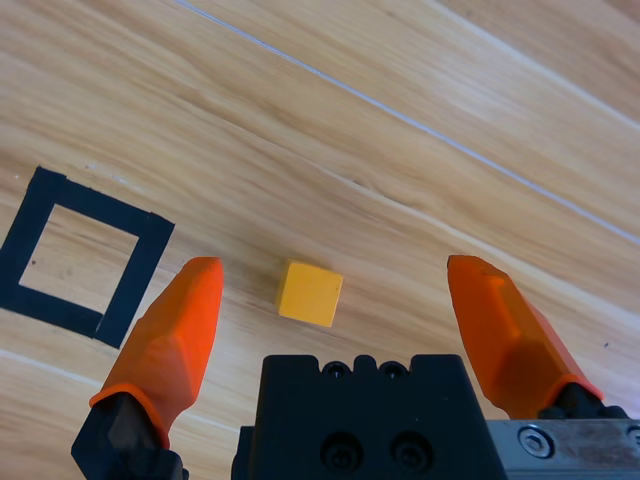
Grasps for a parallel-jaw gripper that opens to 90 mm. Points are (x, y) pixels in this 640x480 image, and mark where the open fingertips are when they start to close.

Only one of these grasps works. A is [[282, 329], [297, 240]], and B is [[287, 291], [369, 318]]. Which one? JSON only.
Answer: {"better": "A", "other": "finger_hits_object"}

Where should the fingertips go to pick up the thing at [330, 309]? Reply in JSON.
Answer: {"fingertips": [[266, 279], [342, 297]]}

